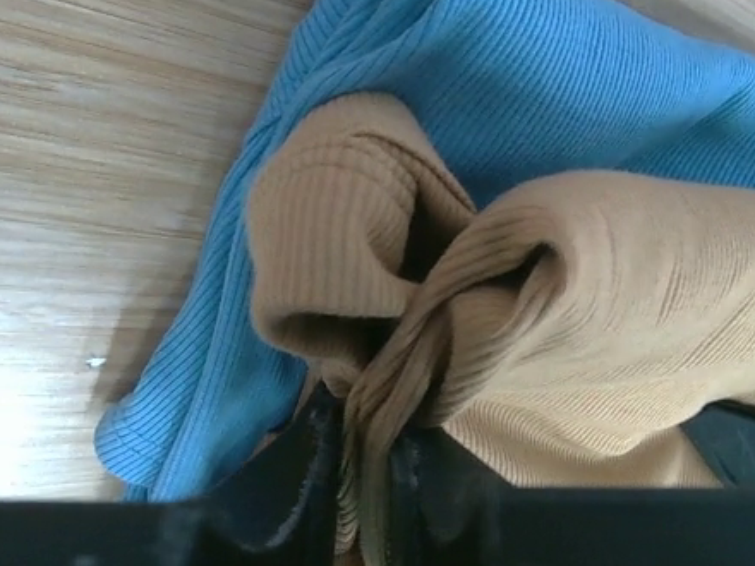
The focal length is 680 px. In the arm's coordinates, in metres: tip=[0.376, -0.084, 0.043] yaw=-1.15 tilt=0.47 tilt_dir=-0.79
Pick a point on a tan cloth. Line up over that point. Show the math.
Tan cloth: pixel (561, 323)
Where the gripper would land: (315, 299)
Gap right in the picture ≈ 0.021 m
Gap up in the picture ≈ 0.037 m (as if seen from straight overhead; perspective puts the point's pixel below the landing spot)
Picture right, in the arm's axes = (cos(yaw), sin(yaw)) = (cos(-1.15), sin(-1.15)) = (0.408, -0.913)
Picture up, in the arm's axes = (-sin(yaw), cos(yaw)) = (0.913, 0.408)
Move = gap right × picture right + gap up × picture up = 0.021 × (0.408, -0.913) + 0.037 × (0.913, 0.408) = (0.042, -0.004) m
Goal = tip + move = (0.376, -0.084) + (0.042, -0.004) = (0.418, -0.088) m
Length of the move = √(0.042² + (-0.004)²) = 0.042 m
Lined up to begin with (within 0.02 m)? 0.042 ≥ 0.02, so no
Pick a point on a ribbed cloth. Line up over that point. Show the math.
Ribbed cloth: pixel (531, 78)
Where the gripper would land: (315, 299)
Gap right in the picture ≈ 0.033 m
Gap up in the picture ≈ 0.063 m
Picture right, in the arm's axes = (cos(yaw), sin(yaw)) = (cos(-1.15), sin(-1.15)) = (0.408, -0.913)
Picture up, in the arm's axes = (-sin(yaw), cos(yaw)) = (0.913, 0.408)
Move = gap right × picture right + gap up × picture up = 0.033 × (0.408, -0.913) + 0.063 × (0.913, 0.408) = (0.071, -0.004) m
Goal = tip + move = (0.376, -0.084) + (0.071, -0.004) = (0.447, -0.088) m
Length of the move = √(0.071² + (-0.004)²) = 0.071 m
Lined up to begin with (within 0.02 m)? 0.071 ≥ 0.02, so no
